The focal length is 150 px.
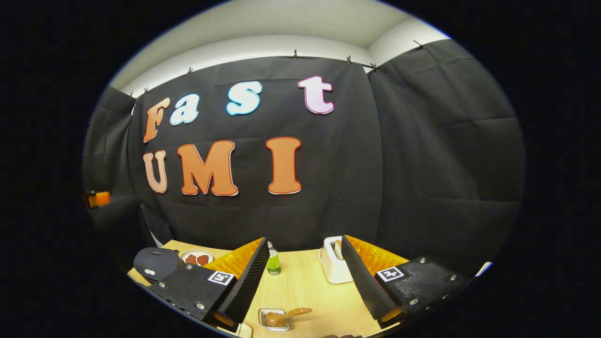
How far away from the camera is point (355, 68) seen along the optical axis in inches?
29.53

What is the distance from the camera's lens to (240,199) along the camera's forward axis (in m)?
0.714

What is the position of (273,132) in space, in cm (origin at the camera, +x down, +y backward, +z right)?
(-22.7, -71.0, -13.7)

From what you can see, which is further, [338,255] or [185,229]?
[185,229]

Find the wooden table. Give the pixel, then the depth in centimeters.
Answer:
[309,286], 42.5 centimeters

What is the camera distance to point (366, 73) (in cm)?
81.0

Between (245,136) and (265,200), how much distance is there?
379mm

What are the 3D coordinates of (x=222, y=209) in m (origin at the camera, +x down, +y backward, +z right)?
(0.225, -0.705, -0.423)

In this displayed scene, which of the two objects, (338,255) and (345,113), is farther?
(345,113)

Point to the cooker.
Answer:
(155, 262)

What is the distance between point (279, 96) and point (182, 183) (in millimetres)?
780

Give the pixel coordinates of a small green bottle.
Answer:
(273, 262)

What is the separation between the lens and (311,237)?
77.4 centimetres

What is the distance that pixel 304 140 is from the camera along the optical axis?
2.395 feet

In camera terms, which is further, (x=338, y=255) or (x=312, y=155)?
(x=312, y=155)

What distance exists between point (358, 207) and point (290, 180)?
1.380 ft

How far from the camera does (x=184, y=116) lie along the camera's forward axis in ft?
2.062

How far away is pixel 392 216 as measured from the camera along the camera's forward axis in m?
0.705

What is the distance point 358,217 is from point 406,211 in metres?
0.287

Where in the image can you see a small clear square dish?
(273,320)

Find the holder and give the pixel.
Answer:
[334,265]

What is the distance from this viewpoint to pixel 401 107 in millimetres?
634
